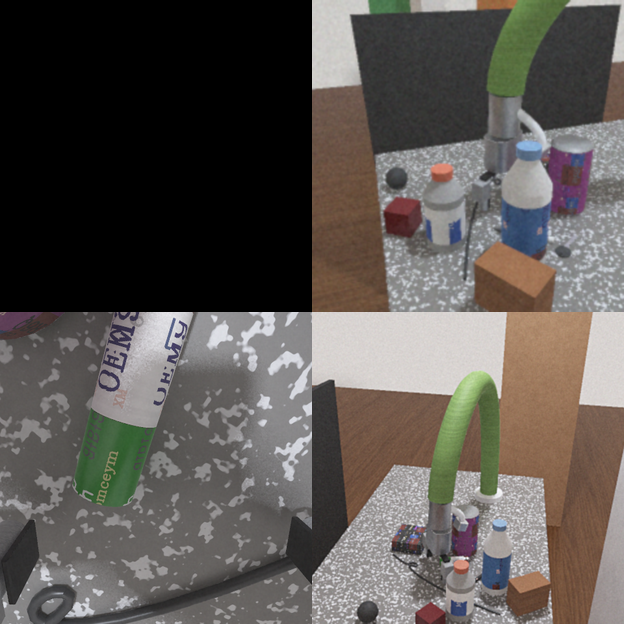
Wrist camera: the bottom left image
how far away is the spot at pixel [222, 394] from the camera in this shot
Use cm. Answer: 10.0 cm.
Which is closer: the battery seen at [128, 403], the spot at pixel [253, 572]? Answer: The battery seen at [128, 403].
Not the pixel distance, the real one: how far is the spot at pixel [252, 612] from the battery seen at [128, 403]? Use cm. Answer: 11.1 cm.
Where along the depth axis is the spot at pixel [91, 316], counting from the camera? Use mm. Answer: 89 mm.
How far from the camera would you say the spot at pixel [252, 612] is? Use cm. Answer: 13.4 cm.
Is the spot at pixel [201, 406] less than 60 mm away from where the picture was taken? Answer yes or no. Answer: No.
